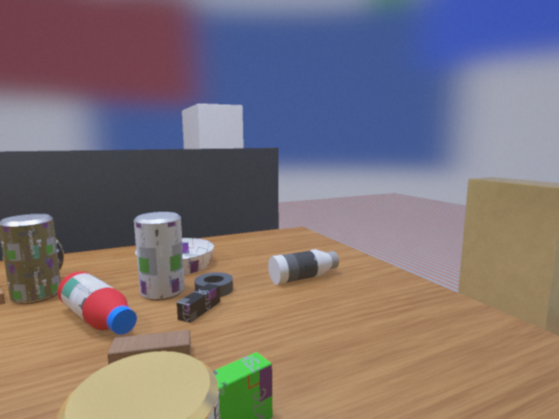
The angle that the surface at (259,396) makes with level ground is 90 deg.
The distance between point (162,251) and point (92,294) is 107 millimeters.
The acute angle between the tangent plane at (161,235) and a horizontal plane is 90 deg.
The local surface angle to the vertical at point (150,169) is 0 deg.
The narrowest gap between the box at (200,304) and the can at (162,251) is 48 millimeters.
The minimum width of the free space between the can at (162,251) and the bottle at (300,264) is 138 millimeters.
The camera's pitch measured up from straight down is 79 deg.
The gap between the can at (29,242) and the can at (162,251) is 124 millimeters.
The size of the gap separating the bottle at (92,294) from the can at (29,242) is 50 millimeters.
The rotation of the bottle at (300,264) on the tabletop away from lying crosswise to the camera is 26 deg.
